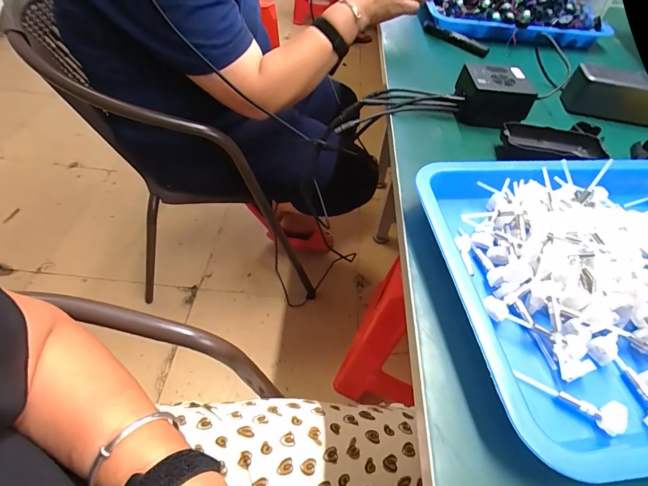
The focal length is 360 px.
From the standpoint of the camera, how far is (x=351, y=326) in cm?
107.7

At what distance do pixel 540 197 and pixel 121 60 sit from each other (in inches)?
27.32

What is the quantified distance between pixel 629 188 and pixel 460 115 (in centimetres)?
20.0

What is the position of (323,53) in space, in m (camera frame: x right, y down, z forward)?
(0.000, -0.313, 0.592)

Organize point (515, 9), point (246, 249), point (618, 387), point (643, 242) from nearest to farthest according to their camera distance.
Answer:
1. point (618, 387)
2. point (643, 242)
3. point (515, 9)
4. point (246, 249)

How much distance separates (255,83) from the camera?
60.4 centimetres

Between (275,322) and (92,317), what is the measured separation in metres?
0.74

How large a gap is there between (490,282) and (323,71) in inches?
19.24

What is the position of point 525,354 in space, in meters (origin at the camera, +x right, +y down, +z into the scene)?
(0.145, 0.080, 0.258)

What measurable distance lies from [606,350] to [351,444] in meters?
0.28

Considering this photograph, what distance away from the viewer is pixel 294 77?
2.018 feet

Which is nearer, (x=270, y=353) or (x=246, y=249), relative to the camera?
(x=270, y=353)

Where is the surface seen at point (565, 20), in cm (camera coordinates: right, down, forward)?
(41.8, -38.5, 62.0)

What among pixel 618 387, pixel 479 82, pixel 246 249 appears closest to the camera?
pixel 618 387

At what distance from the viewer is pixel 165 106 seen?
787 millimetres

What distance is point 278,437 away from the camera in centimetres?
40.8

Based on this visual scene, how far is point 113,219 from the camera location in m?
1.36

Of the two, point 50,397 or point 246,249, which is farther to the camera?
point 246,249

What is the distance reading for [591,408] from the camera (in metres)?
0.23

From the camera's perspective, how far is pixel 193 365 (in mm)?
986

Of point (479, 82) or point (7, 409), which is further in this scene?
point (479, 82)

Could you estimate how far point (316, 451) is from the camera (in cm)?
40.2

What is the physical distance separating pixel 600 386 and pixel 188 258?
1.33 metres
